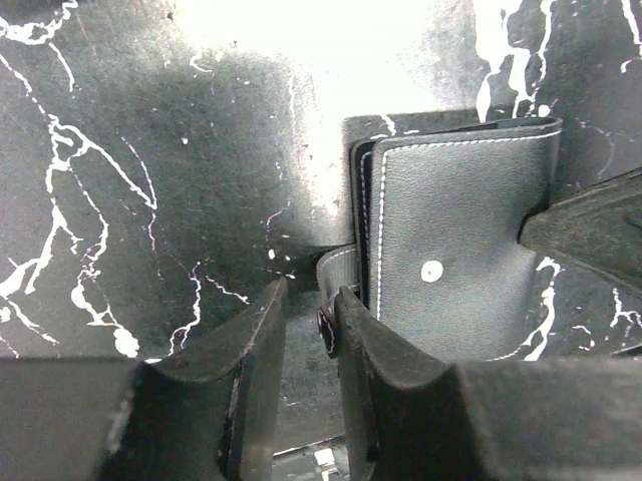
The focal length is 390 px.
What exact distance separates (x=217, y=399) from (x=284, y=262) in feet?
0.352

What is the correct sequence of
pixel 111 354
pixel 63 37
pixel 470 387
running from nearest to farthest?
pixel 470 387 → pixel 63 37 → pixel 111 354

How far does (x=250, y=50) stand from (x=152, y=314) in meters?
0.105

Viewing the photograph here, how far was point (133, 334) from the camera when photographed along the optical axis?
0.521 feet

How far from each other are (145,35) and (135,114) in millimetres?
24

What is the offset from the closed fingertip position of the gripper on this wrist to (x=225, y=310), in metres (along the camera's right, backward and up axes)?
(-0.035, -0.013, -0.009)

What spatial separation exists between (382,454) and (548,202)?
13.0 cm

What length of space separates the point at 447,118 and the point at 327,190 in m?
0.052

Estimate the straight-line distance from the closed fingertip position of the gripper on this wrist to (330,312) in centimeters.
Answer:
1.6

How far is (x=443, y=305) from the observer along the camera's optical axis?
6.31 inches

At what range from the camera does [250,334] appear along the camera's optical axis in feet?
0.308

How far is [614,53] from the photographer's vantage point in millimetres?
148

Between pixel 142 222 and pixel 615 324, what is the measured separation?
0.791 feet

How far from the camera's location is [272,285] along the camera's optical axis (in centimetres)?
14.2

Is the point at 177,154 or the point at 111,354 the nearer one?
the point at 177,154

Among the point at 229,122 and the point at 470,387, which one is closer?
the point at 470,387

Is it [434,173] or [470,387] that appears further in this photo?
[434,173]

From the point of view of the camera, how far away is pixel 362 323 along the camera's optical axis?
0.102 metres

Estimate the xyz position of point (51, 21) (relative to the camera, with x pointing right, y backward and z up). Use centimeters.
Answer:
(-7.6, -11.3, 6.4)

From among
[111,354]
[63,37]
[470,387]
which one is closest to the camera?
[470,387]

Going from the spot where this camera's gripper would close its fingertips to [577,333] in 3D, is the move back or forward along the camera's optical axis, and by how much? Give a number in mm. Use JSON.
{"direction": "forward", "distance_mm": 58}

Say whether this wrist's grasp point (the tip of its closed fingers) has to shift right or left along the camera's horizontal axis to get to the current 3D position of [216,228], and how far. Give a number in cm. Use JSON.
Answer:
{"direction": "left", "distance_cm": 3.5}

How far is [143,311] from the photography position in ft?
0.510

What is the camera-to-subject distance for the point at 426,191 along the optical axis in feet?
0.444

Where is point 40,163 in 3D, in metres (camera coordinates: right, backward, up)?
(-0.089, -0.127, 0.026)

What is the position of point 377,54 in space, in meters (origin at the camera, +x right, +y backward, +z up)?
(0.022, -0.133, 0.064)

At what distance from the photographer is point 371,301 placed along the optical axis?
152mm
